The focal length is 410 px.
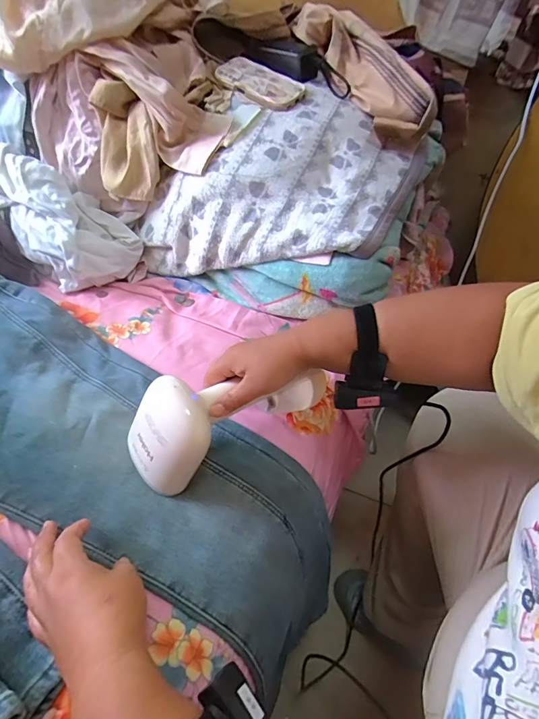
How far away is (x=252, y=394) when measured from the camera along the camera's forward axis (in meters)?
0.431

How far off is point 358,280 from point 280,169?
228 mm

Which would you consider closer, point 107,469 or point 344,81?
point 107,469

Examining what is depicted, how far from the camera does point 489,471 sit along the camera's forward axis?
53.1cm

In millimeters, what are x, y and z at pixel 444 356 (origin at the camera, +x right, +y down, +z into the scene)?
(173, -3, 405)

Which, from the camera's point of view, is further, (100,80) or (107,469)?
(100,80)

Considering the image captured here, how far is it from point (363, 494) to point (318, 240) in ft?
2.395

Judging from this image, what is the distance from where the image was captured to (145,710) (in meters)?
0.253

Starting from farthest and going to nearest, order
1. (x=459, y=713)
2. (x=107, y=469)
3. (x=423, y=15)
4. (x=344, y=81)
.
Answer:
(x=423, y=15) > (x=344, y=81) > (x=107, y=469) > (x=459, y=713)

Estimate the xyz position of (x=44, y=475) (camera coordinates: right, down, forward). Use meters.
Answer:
(-0.242, 0.125, 0.439)

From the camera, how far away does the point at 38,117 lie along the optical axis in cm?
71.4

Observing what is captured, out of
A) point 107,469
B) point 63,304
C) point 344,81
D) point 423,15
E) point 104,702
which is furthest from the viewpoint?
point 423,15

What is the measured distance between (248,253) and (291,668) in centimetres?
77.0

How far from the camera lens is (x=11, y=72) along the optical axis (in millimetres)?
689

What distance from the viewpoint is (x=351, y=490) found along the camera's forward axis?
1086mm

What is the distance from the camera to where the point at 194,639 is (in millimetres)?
368

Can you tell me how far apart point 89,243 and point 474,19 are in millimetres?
1044

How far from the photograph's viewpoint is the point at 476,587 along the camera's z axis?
43.2 cm

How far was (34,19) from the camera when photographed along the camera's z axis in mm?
664

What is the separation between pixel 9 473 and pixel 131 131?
571 millimetres

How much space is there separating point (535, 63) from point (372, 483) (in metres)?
1.123

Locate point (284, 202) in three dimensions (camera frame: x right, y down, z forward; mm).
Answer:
(24, -251, 656)

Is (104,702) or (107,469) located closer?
(104,702)
